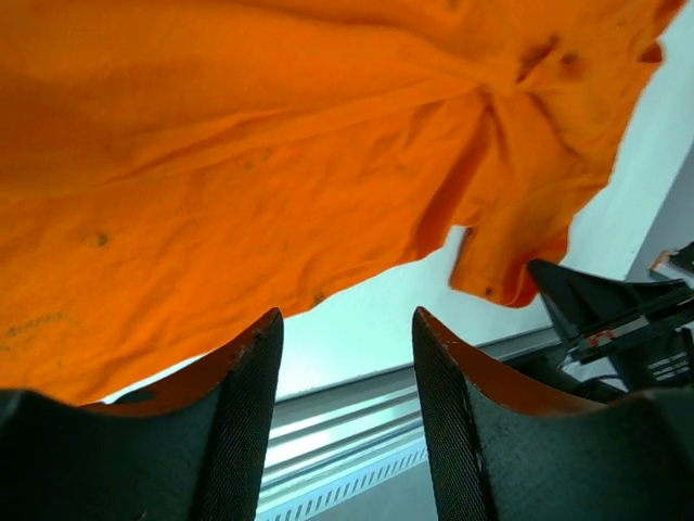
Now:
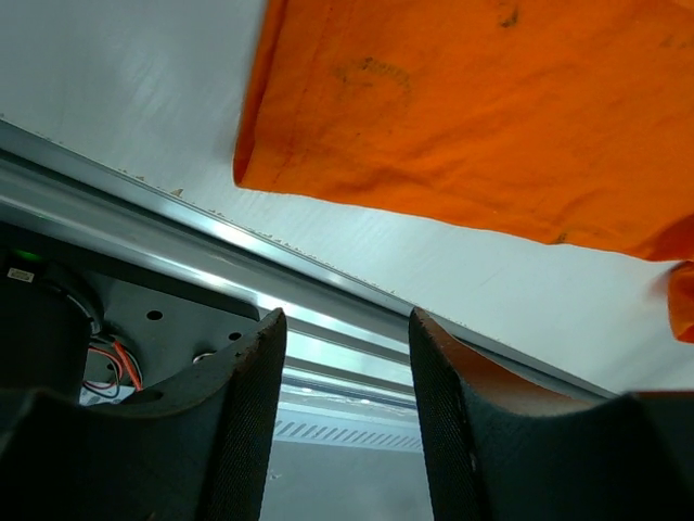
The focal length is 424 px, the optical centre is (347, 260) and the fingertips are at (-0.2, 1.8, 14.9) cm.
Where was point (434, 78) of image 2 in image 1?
[82, 300]
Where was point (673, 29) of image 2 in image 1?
[244, 159]
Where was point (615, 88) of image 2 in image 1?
[243, 207]
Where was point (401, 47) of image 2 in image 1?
[33, 305]
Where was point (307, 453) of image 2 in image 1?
out of view
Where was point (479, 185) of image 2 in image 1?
[202, 318]
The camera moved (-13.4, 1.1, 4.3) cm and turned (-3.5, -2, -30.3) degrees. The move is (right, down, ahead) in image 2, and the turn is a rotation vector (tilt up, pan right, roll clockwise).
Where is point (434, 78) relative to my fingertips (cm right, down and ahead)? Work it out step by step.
Same point in image 1: (82, 300)
Lens distortion: small
Without the rotation = (82, 300) rotated by (3.5, 2, 30.3) degrees = (122, 141)
Shift in x = 122 − 434 = -312 px
Pixels from centre = 122 − 347 = -225 px
Depth = (focal length × move right − pixels from centre × move ahead) ÷ shift = (424 × (-13.4) − (-225) × 4.3) ÷ (-312) = (-5681.6 − (-967.5)) ÷ (-312) = -4714.1 ÷ (-312) = 15.1 cm
Right of the camera = (x − centre x) × depth ÷ focal length = (434 − 347) × 15.1 ÷ 424 = 3.1 cm
Down from the camera = (y − centre y) × depth ÷ focal length = (78 − 260) × 15.1 ÷ 424 = -6.5 cm
From the fingertips = (right, down, depth) − fingertips = (3.1, -6.5, 15.1) − (-0.2, 1.8, 14.9) = (3.3, -8.3, 0.2) cm
Is that point where the fingertips would close? no
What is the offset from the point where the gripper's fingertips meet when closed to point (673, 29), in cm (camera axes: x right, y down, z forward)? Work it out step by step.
Same point in image 1: (244, 159)
Lens distortion: small
Without the rotation = (244, 159) rotated by (3.5, 2, 30.3) degrees = (329, 98)
Shift in x = 329 − 673 = -344 px
Pixels from centre = 329 − 347 = -18 px
Depth = (focal length × move right − pixels from centre × move ahead) ÷ shift = (424 × (-13.4) − (-18) × 4.3) ÷ (-344) = (-5681.6 − (-77.4)) ÷ (-344) = -5604.2 ÷ (-344) = 16.3 cm
Right of the camera ≈ 12.8 cm
Down from the camera ≈ -9.0 cm
From the fingertips = (right, down, depth) − fingertips = (12.8, -9.0, 16.3) − (-0.2, 1.8, 14.9) = (13.0, -10.8, 1.4) cm
Is that point where the fingertips would close? no
